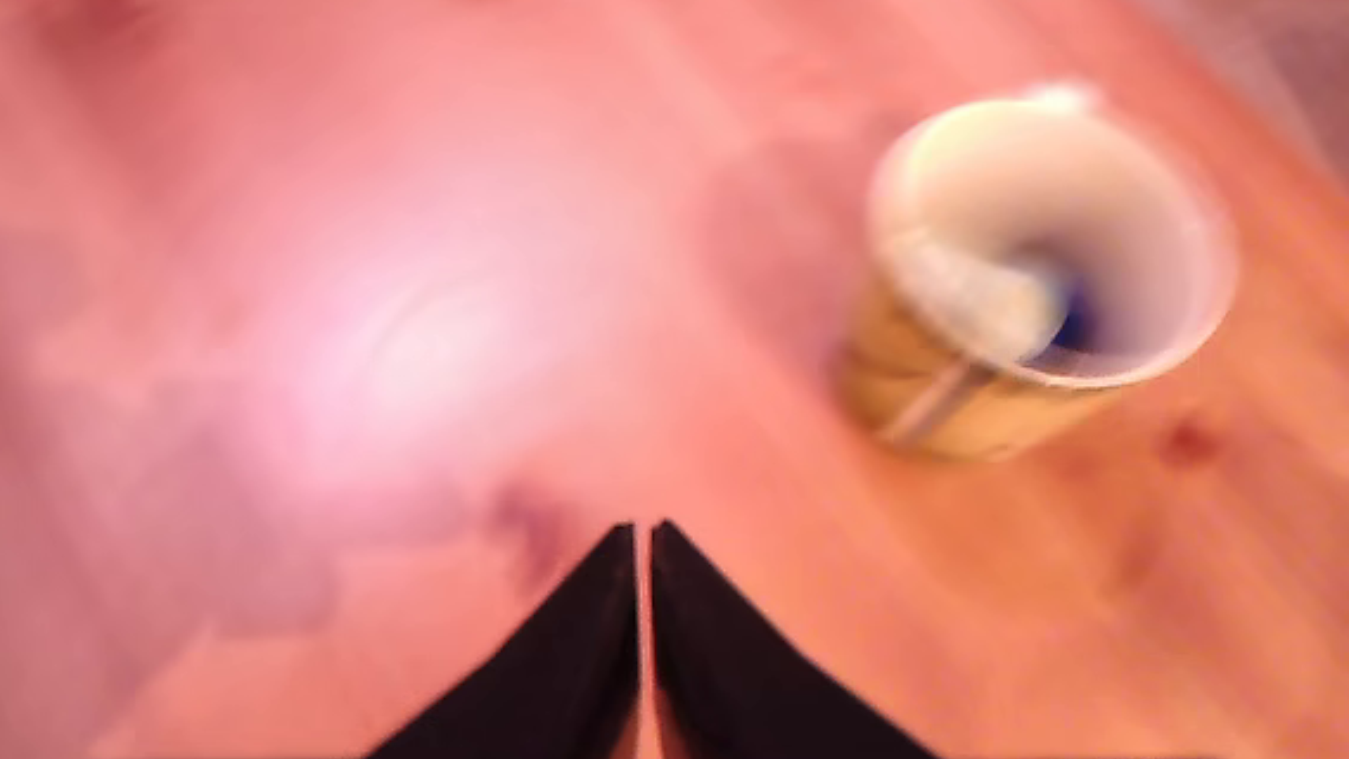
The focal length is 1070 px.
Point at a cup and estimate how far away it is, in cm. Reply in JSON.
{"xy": [999, 186], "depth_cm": 29.0}
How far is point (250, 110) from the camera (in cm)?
36.1
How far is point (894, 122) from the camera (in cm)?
37.6
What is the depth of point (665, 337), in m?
0.33
